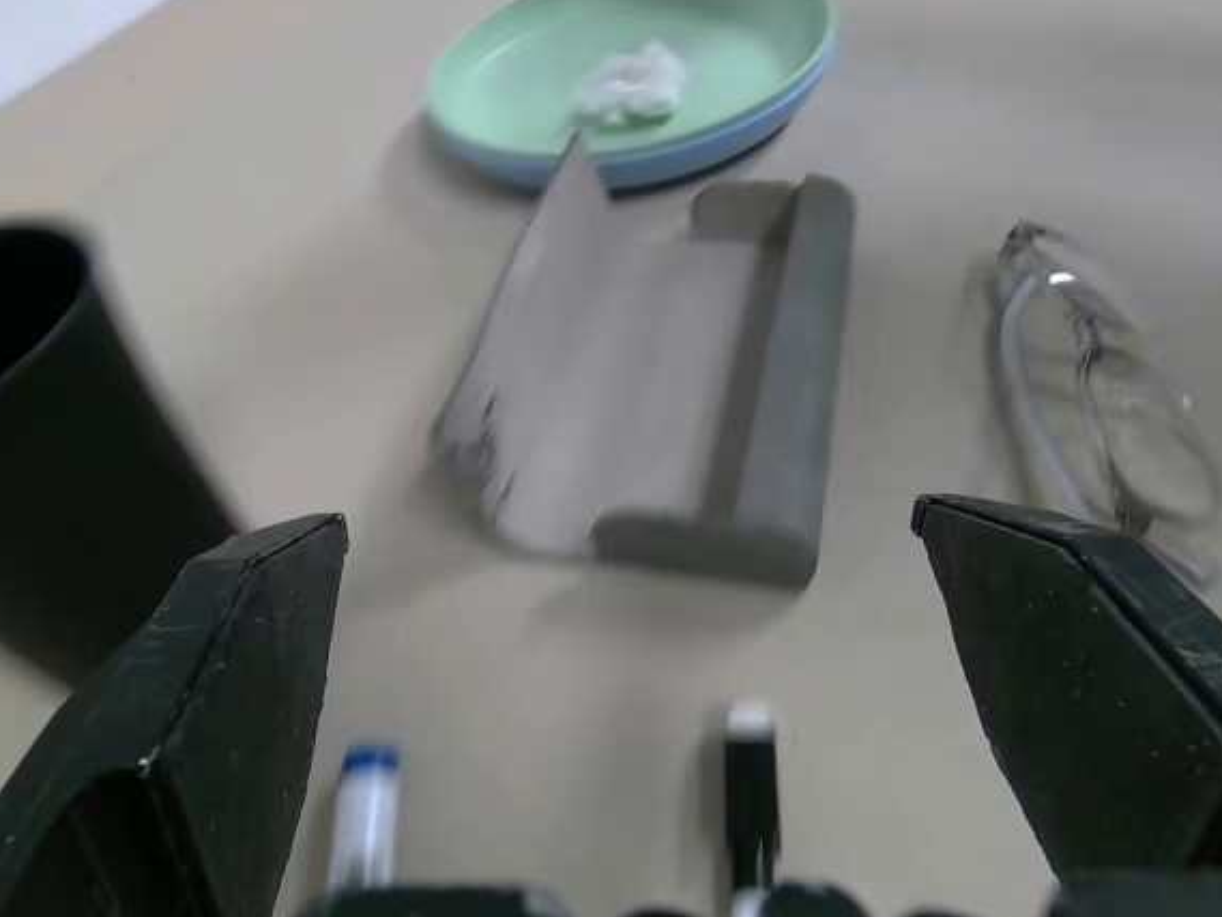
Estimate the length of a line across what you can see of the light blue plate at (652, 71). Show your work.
Physical size ≈ 17.2 cm
Endpoints: (431, 124), (836, 27)
Size in the image = √((836 − 431)² + (124 − 27)²) = 416 px
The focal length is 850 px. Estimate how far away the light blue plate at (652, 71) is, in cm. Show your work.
Depth = focal length × physical size ÷ size in the image = 850 × 17.2 ÷ 416 = 35.1 cm
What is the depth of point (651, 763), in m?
0.185
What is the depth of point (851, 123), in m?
0.341
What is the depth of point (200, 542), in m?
0.191
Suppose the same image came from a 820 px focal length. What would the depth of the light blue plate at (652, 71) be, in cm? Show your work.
Depth = focal length × physical size ÷ size in the image = 820 × 17.2 ÷ 416 = 33.9 cm
